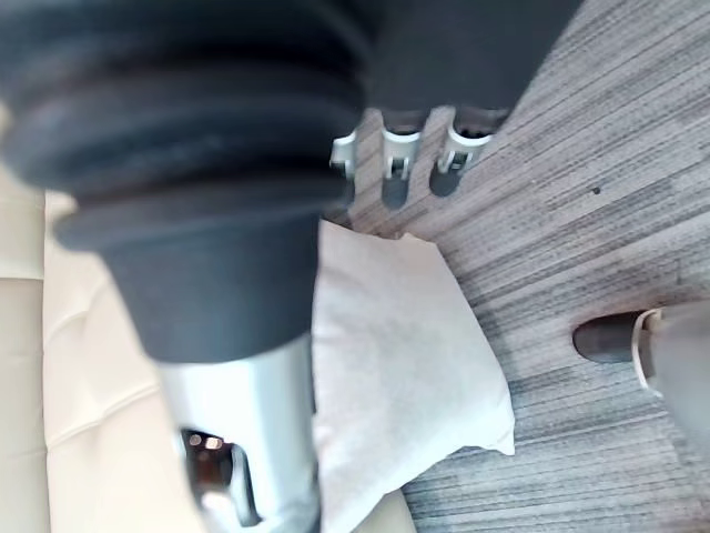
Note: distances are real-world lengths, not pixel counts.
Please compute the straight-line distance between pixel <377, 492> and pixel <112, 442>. about 38.4 cm
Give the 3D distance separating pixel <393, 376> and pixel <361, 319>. about 7.4 cm
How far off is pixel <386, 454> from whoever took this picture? about 33.4 cm
